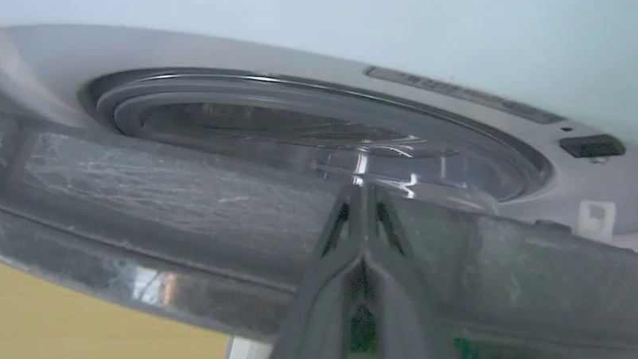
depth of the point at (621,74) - 8.6 centimetres
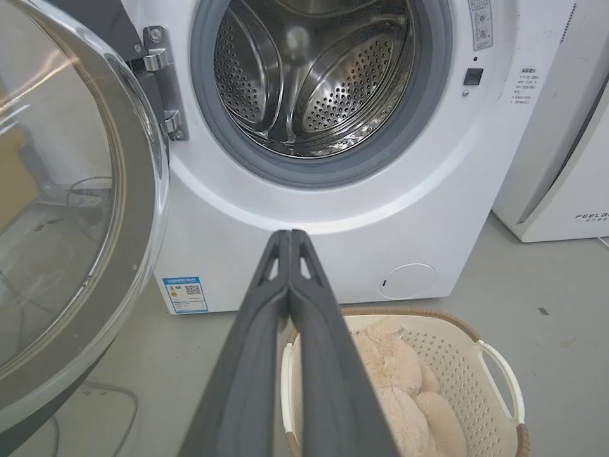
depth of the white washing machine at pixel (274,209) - 51.9 centimetres
